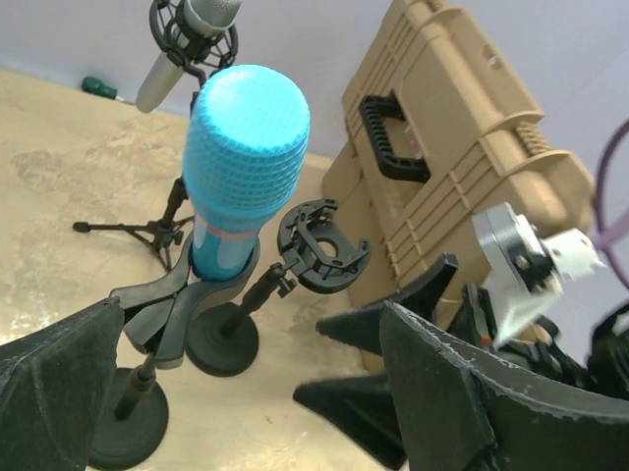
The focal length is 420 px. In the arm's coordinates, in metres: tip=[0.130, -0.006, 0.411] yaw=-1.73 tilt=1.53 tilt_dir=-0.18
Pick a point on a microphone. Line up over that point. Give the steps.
Microphone: pixel (249, 127)
Where the gripper would land: below the image
Offset right in the image ≈ -0.021 m
Offset up in the image ≈ 0.031 m
Image right, in the arm's axes = (cos(yaw), sin(yaw)) = (cos(-1.73), sin(-1.73)) = (-0.159, -0.987)
Image up, in the arm's axes = (-sin(yaw), cos(yaw)) = (0.987, -0.159)
Move = offset right × image right + offset up × image up = -0.021 × (-0.159, -0.987) + 0.031 × (0.987, -0.159) = (0.034, 0.016) m
New position = tip + move = (0.130, -0.006) + (0.034, 0.016) = (0.164, 0.010) m
Length of the move = √(0.034² + 0.016²) = 0.038 m
Lined up before the move (within 0.02 m)? 0.038 ≥ 0.02, so no
